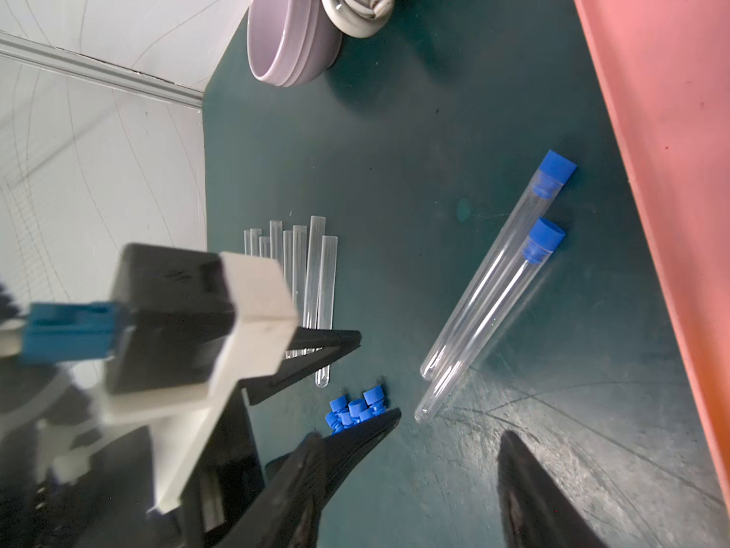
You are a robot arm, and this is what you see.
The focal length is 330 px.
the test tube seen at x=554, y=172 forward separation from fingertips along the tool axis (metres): 0.112
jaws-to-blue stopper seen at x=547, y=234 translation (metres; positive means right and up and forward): [0.073, 0.025, 0.099]
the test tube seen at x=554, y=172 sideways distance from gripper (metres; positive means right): 0.076
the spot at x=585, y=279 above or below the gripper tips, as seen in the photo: above
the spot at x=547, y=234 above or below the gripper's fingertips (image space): above
